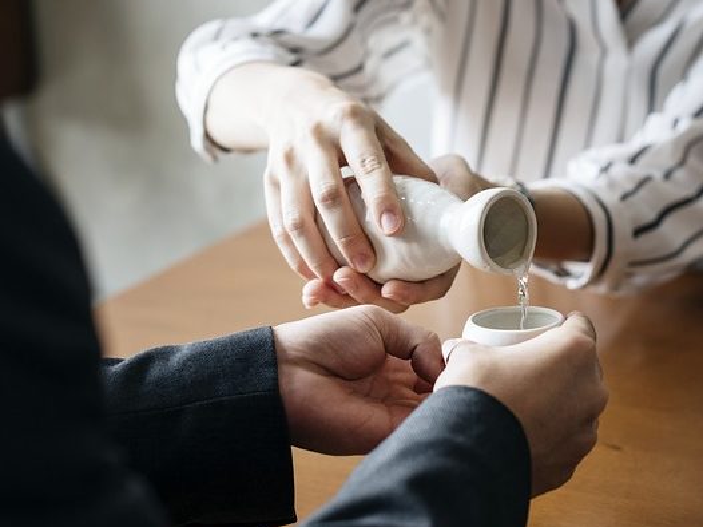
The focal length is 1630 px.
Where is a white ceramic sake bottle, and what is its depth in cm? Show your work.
Position in the image: (448, 232)
Opposite edges: (325, 234), (536, 229)
Size in the image = sqrt((536 - 325)^2 + (234 - 229)^2) = 211 px
Physical size ≈ 12.9 cm
Distance from the camera = focal length * physical size / size in the image = 1630 * 12.9 / 211 = 99.7 cm
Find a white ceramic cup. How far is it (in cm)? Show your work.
Position in the image: (509, 325)
Opposite edges: (463, 332), (563, 317)
Size in the image = sqrt((563 - 463)^2 + (332 - 317)^2) = 101 px
Physical size ≈ 6.1 cm
Distance from the camera = focal length * physical size / size in the image = 1630 * 6.1 / 101 = 98.4 cm
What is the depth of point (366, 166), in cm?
103.7
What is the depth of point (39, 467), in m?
0.649
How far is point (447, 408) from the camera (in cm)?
80.6
